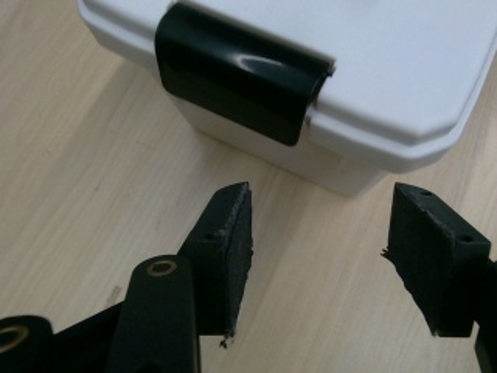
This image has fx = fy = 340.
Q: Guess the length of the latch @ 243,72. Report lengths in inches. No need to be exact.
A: about 3in
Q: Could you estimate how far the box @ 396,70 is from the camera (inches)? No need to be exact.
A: about 5in
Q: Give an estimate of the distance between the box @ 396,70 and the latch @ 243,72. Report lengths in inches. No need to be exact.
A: about 2in
